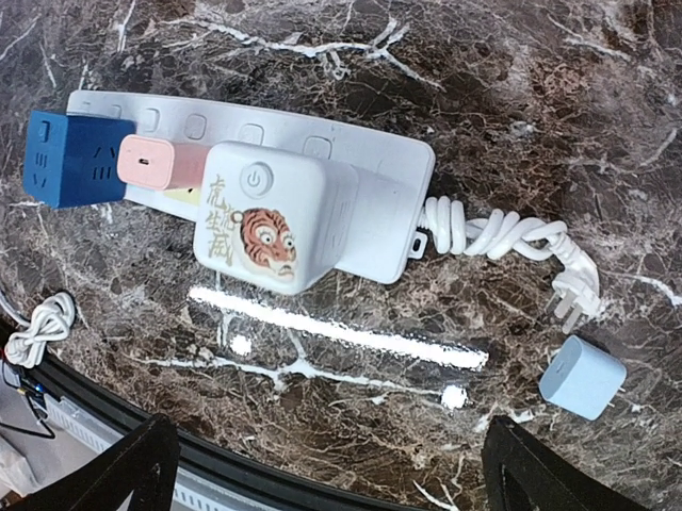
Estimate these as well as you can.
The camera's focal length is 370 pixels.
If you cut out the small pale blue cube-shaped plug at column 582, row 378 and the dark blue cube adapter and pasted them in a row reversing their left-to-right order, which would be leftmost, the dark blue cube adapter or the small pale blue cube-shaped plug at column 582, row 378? The small pale blue cube-shaped plug
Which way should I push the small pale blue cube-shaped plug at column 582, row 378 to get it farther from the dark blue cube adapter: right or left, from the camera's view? Right
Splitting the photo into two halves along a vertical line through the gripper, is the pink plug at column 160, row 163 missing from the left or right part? Right
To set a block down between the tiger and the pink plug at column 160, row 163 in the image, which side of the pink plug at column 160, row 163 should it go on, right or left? Right
